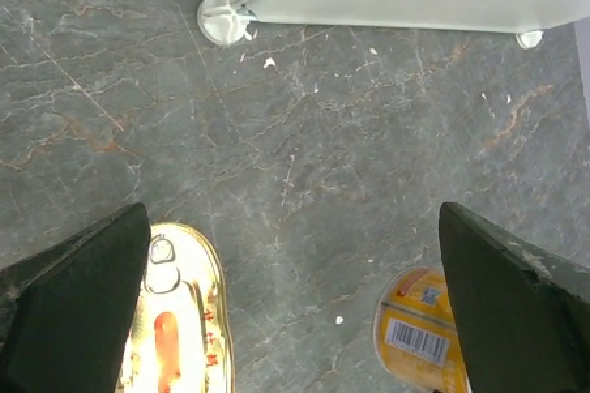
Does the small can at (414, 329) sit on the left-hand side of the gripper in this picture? no
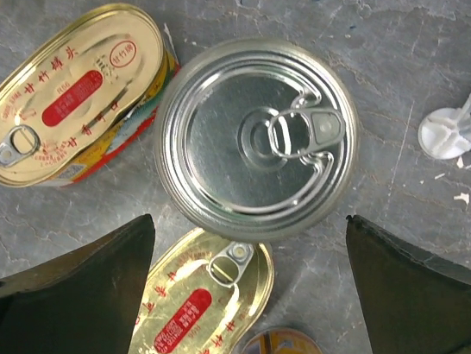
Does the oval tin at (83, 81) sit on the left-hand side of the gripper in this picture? yes
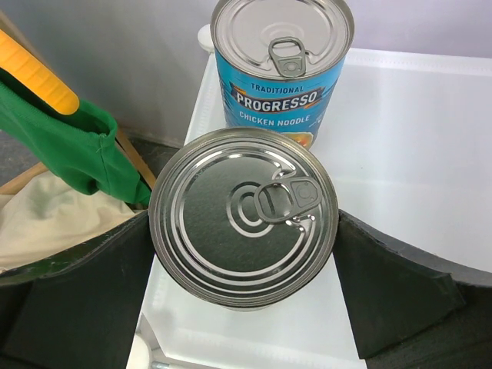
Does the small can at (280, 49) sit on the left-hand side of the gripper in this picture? no
